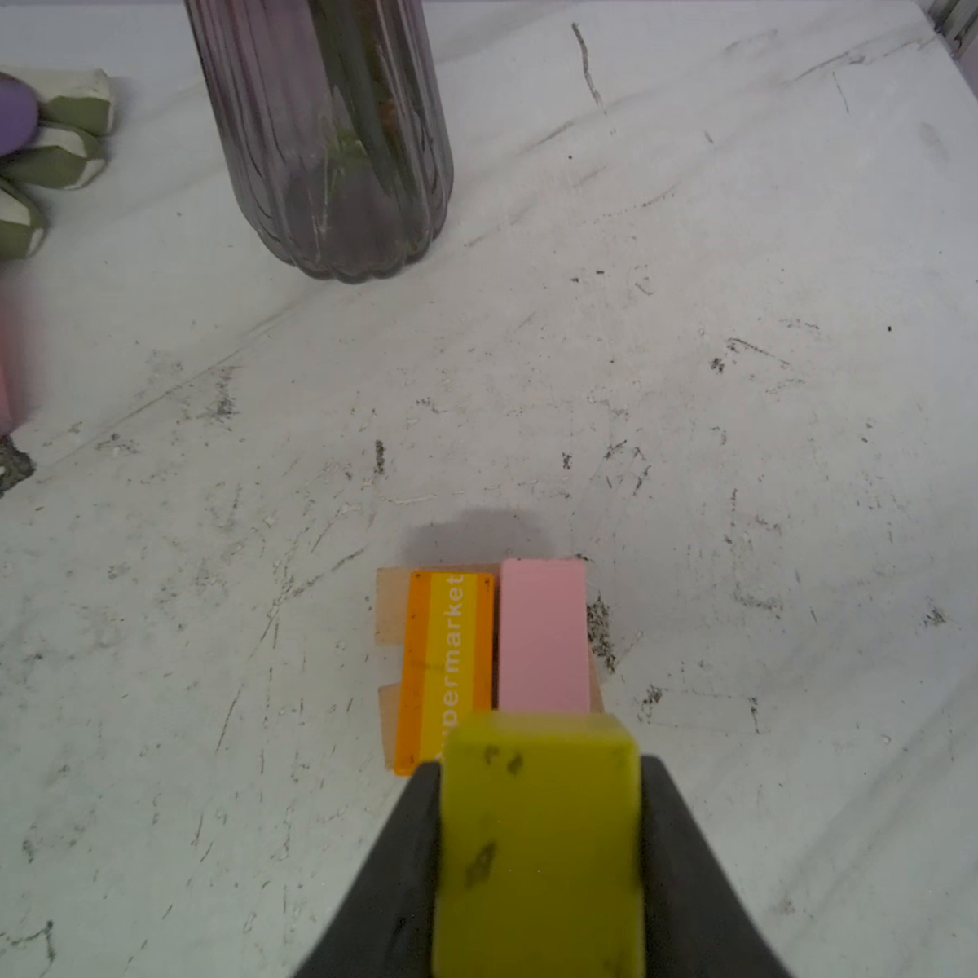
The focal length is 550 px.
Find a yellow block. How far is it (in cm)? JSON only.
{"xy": [539, 911], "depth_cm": 7.5}
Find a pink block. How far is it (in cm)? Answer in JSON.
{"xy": [545, 657], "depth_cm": 18.0}
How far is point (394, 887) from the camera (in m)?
0.066
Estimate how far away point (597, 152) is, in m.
0.325
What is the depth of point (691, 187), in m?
0.324
